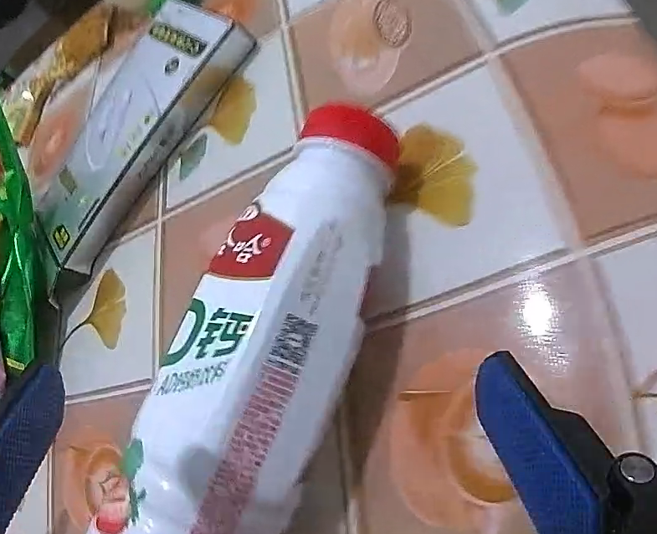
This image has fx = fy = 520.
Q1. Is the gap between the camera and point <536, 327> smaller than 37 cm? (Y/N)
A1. Y.

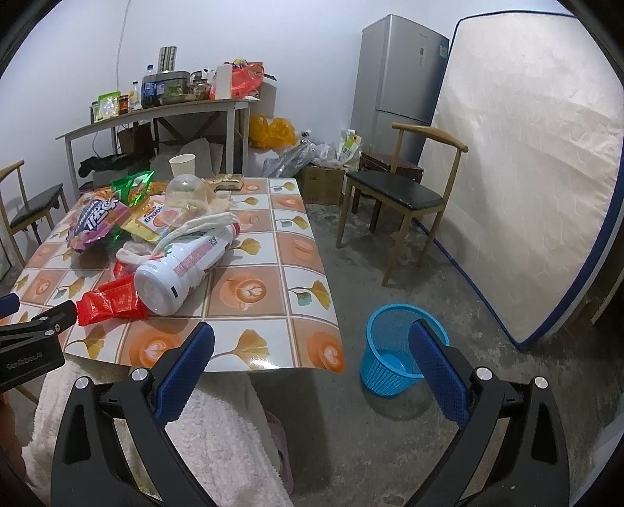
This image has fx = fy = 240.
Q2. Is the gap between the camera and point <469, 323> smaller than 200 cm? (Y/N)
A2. Y.

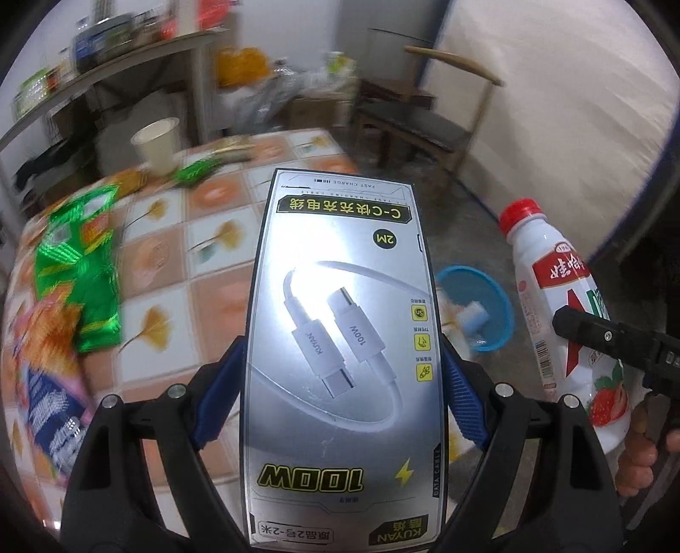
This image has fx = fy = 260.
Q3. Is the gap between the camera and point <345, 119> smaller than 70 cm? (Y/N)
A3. N.

